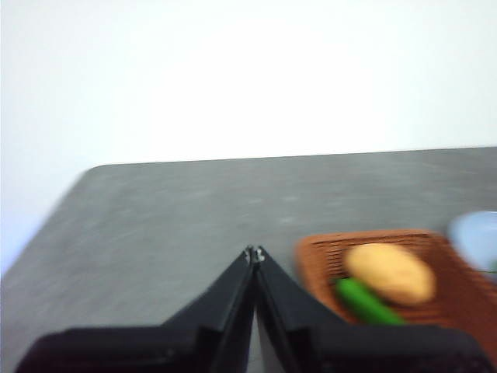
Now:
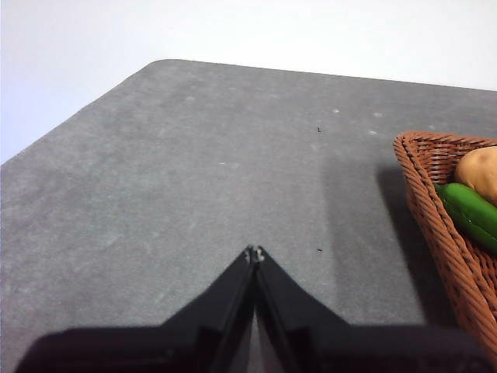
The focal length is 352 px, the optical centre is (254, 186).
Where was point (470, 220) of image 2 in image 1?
[360, 313]
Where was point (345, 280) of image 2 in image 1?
out of view
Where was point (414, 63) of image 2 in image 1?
[315, 140]
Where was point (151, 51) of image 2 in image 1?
[79, 162]
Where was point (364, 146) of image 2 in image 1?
[281, 238]
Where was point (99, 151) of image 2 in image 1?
[42, 299]
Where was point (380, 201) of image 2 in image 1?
hidden
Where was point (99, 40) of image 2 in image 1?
[25, 161]
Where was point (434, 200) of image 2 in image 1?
hidden
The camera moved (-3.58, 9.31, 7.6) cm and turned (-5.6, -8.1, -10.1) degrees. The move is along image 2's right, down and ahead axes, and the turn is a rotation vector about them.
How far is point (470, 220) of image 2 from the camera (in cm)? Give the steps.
Match in image 1: (360, 313)
Lens distortion: small
Without the rotation = (360, 313) rotated by (5.6, 8.1, 10.1) degrees = (390, 302)
Disparity in y = 302 − 220 = 82 px
Pixels from centre = 302 − 186 = 116 px
Depth = (focal length × move down − pixels from centre × move ahead) ÷ disparity = (352 × 9.31 − 116 × 7.6) ÷ 82 = (3277.12 − 881.6) ÷ 82 = 2395.52 ÷ 82 = 29.2 cm
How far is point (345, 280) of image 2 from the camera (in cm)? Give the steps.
Match in image 1: out of view, so can't triangulate
Depth by eye ≈ 27.3 cm
